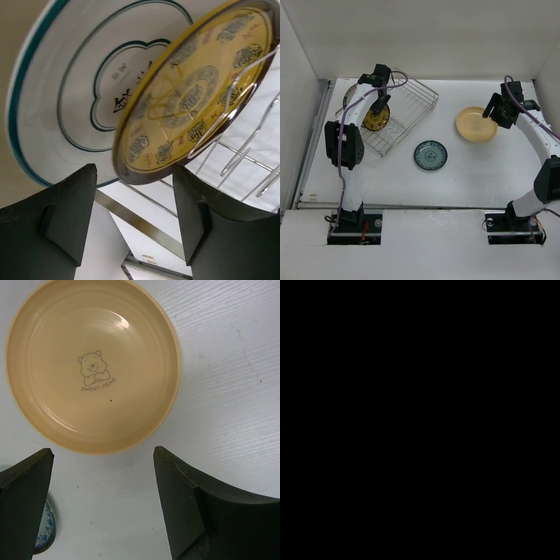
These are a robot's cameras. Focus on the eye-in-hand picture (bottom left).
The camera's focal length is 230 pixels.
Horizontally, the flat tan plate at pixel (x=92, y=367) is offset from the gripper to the left.
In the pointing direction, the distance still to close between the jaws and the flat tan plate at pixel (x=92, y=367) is 0.14 metres.
